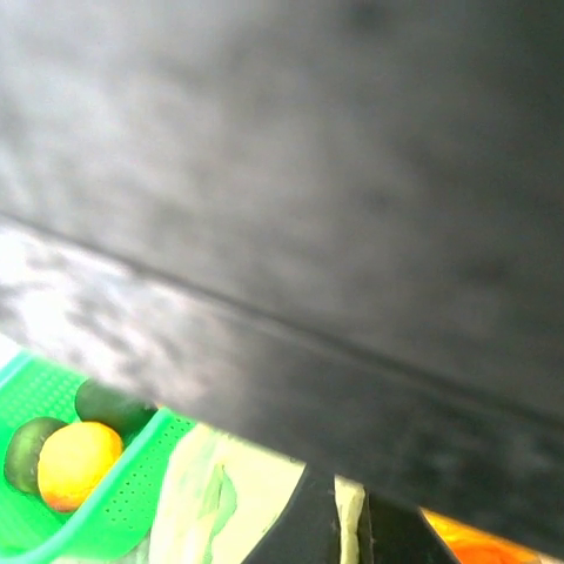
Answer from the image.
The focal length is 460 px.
Query: How far to go forward till I'm level with the green basket at pixel (14, 529)?
Result: ~16 centimetres.
Query: In the robot's wrist image, does the tool tip move up or down to aim at the orange fruit at pixel (78, 455)?
Result: Down.
Query: The green basket at pixel (14, 529) right of the gripper?
Result: No.
